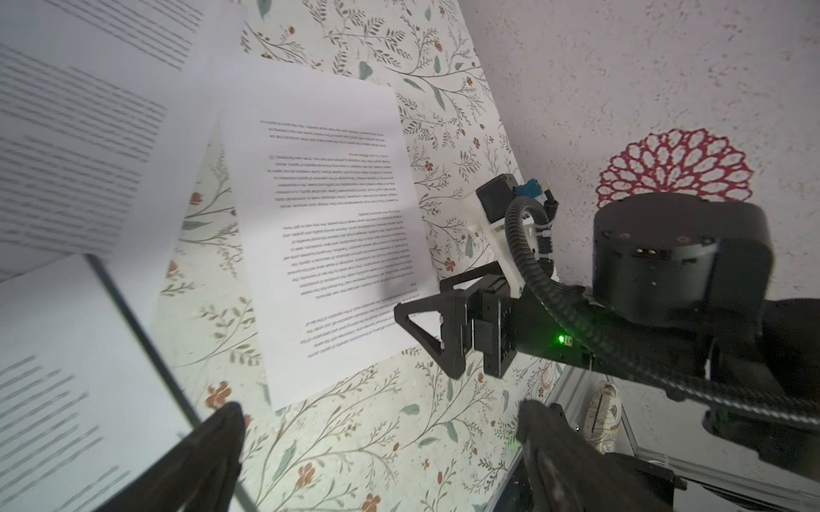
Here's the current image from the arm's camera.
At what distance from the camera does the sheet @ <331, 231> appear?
286 mm
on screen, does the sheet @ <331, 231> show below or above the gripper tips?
above
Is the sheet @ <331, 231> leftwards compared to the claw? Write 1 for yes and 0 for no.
1
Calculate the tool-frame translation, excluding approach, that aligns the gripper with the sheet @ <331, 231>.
left: 51 mm, then down: 22 mm
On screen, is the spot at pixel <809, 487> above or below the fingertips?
below
